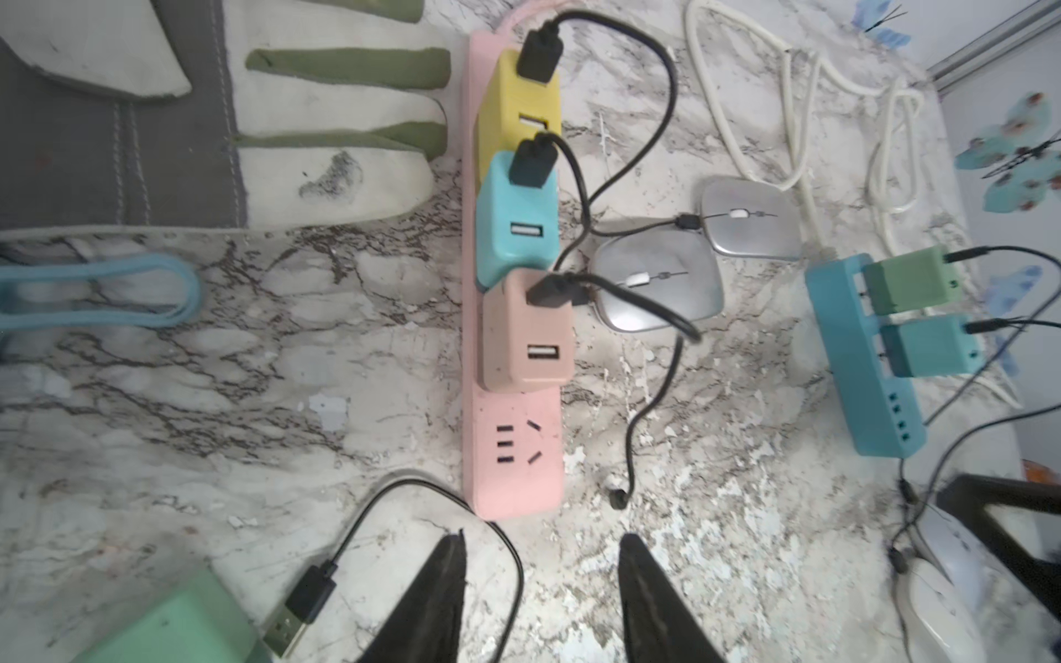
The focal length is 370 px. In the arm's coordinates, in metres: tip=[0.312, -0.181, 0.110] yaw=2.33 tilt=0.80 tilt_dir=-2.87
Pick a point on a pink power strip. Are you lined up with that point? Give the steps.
Pink power strip: at (512, 454)
Spot straight below the gripper: (451, 492)
Offset right in the image ≈ 0.021 m
Offset up in the image ≈ 0.017 m
Image right, in the arm's axes = (cos(yaw), sin(yaw)) = (cos(2.33), sin(2.33)) = (-0.688, 0.725)
Image up, in the arm's axes = (-sin(yaw), cos(yaw)) = (-0.725, -0.688)
Move = offset right × image right + offset up × image up = 0.021 × (-0.688, 0.725) + 0.017 × (-0.725, -0.688) = (-0.027, 0.004) m
Goal = tip + move = (0.312, -0.181) + (-0.027, 0.004) = (0.285, -0.177) m
Distance to move = √((-0.027)² + 0.004²) = 0.027 m
Lined up (within 0.02 m)? 0.027 ≥ 0.02, so no
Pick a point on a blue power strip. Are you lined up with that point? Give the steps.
Blue power strip: at (860, 354)
Spot straight below the gripper: (451, 492)
Offset right in the image ≈ 0.327 m
Offset up in the image ≈ 0.083 m
Image right, in the arm's axes = (cos(yaw), sin(yaw)) = (cos(2.33), sin(2.33)) = (-0.688, 0.725)
Image up, in the arm's axes = (-sin(yaw), cos(yaw)) = (-0.725, -0.688)
Move = offset right × image right + offset up × image up = 0.327 × (-0.688, 0.725) + 0.083 × (-0.725, -0.688) = (-0.285, 0.180) m
Goal = tip + move = (0.312, -0.181) + (-0.285, 0.180) = (0.027, -0.001) m
Distance to move = √((-0.285)² + 0.180²) = 0.337 m
Lined up (within 0.02 m)? 0.337 ≥ 0.02, so no
